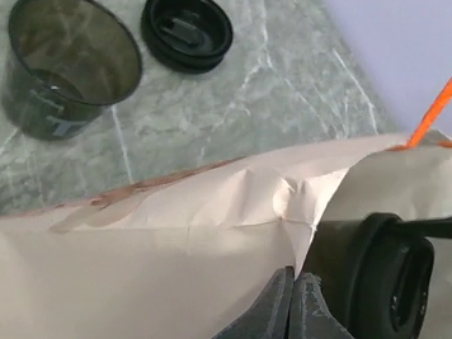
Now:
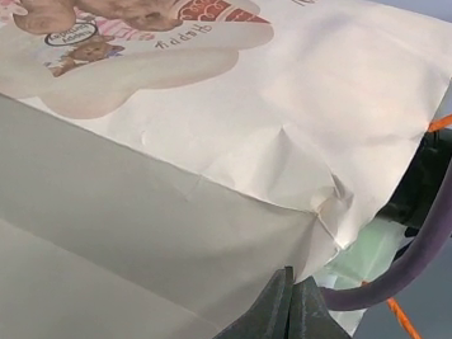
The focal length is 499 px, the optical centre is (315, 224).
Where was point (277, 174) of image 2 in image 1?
moved
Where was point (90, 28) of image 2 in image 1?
hidden
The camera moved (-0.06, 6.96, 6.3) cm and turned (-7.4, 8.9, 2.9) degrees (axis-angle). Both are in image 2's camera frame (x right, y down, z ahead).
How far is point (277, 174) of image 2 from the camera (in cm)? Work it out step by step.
Same point in image 1: it moved, so can't triangulate
Depth by eye ≈ 14.4 cm
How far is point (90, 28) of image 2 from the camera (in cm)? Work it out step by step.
Same point in image 1: hidden, so can't triangulate
Depth by eye ≈ 18.4 cm
